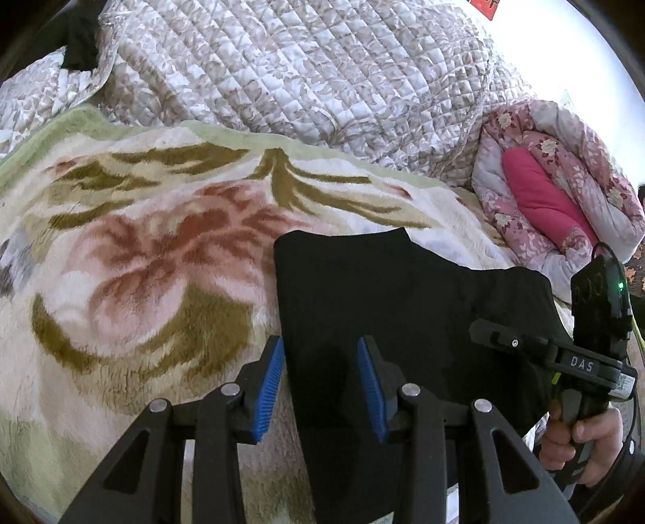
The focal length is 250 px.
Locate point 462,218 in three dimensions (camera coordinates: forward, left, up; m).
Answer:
(0.370, -0.250, 0.103)

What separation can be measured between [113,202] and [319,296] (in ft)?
0.685

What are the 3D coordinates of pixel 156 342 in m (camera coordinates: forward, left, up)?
(0.120, 0.096, -0.038)

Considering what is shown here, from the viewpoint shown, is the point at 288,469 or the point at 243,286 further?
the point at 243,286

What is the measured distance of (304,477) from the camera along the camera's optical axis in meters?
0.096

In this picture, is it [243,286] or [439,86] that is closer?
[243,286]

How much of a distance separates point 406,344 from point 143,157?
1.034 feet

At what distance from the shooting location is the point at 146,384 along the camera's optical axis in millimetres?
100

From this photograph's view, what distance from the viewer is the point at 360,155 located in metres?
0.453

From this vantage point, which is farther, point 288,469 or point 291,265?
point 291,265

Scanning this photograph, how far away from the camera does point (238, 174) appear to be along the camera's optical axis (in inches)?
10.38

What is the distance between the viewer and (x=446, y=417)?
0.211 ft

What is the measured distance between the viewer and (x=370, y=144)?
17.18 inches

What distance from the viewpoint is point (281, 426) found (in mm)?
111

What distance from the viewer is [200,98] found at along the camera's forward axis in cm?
30.1

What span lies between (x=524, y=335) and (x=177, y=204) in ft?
1.045

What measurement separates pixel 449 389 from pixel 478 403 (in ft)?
0.315
